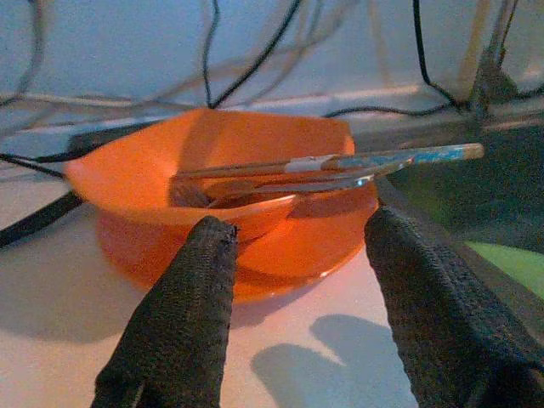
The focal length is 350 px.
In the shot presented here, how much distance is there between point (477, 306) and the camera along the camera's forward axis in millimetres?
61

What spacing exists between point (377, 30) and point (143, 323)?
450mm

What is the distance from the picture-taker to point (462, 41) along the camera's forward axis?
0.45 m

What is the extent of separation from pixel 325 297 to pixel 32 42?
1.207 feet

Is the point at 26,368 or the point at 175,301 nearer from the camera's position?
the point at 175,301

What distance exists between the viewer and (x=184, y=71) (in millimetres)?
379

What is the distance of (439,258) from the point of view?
71mm

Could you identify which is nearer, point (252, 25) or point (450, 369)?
point (450, 369)

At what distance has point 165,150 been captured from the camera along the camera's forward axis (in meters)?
0.29

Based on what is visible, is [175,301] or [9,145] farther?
[9,145]

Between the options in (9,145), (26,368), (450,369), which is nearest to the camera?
(450,369)

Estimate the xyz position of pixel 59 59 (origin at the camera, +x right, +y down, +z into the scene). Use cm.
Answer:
(-22.0, -14.8, 34.8)

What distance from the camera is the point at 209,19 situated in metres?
0.36

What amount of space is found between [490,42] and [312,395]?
0.49m

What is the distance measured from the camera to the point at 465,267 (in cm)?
6.9

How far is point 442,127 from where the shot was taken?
18.13 inches

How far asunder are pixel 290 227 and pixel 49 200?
221 mm

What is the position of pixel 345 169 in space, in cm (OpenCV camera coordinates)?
(4.2, -2.1, 20.6)

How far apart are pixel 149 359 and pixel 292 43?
1.315 feet

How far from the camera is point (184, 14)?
0.35m

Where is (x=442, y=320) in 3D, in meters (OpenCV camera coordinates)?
(0.031, 0.021, 0.064)

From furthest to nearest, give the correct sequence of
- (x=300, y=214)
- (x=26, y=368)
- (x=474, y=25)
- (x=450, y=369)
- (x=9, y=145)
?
1. (x=474, y=25)
2. (x=9, y=145)
3. (x=300, y=214)
4. (x=26, y=368)
5. (x=450, y=369)

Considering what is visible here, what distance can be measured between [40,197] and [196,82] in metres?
0.20
